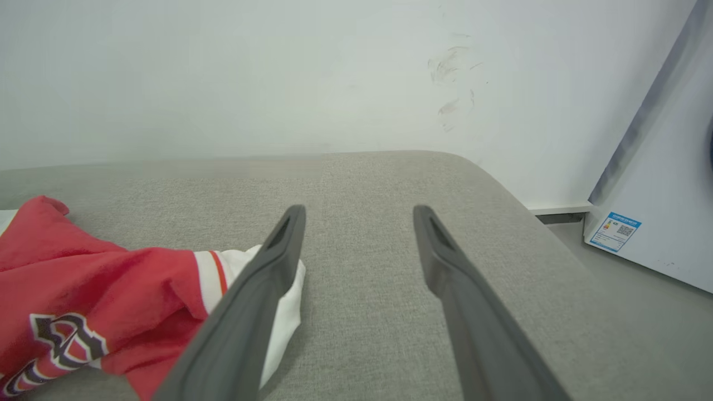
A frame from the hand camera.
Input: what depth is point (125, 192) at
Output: 32.1cm
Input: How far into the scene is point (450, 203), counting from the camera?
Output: 33.4cm
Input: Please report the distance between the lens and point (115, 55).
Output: 47.6cm
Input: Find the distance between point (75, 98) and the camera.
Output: 50.3cm
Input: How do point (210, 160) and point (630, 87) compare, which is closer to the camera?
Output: point (210, 160)
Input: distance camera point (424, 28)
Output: 52.0cm
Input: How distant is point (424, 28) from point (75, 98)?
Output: 69.6cm
